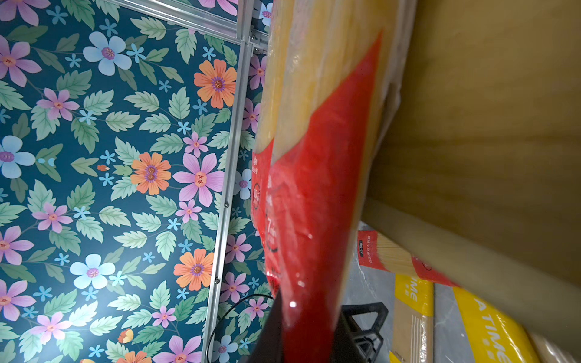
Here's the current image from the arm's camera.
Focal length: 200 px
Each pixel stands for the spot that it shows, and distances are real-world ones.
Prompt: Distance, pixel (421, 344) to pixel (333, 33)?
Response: roughly 50.2 centimeters

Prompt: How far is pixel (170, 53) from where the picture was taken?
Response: 51.5 centimeters, roughly.

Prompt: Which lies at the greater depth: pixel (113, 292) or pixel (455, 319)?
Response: Pixel (113, 292) is further away.

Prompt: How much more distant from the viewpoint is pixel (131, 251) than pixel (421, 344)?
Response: 16.5 centimeters more distance.

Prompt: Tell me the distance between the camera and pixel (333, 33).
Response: Depth: 5.8 centimeters.

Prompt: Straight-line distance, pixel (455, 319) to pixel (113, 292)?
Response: approx 78.6 centimeters

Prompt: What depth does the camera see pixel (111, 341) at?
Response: It's roughly 54.5 centimeters from the lens.

